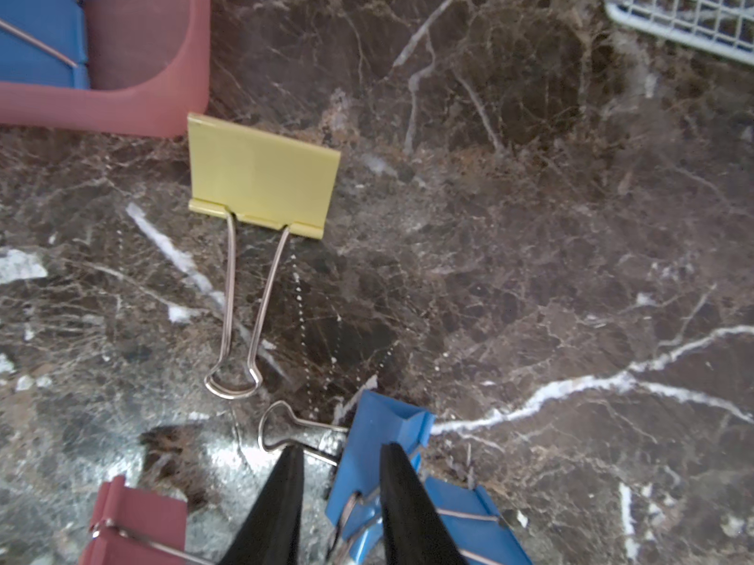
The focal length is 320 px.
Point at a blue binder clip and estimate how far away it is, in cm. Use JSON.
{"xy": [7, 40], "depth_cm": 10.1}
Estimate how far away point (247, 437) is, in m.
0.130
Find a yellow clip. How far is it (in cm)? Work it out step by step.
Position in the image: (262, 175)
Opposite edges: (190, 161), (331, 193)
Size in the image = sqrt((331 - 190)^2 + (193 - 161)^2) = 145 px
Real size ≈ 5.0 cm
Distance = focal length * real size / size in the image = 320 * 5.0 / 145 = 11.0 cm
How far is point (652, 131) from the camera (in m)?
0.160
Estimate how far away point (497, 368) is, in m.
0.149
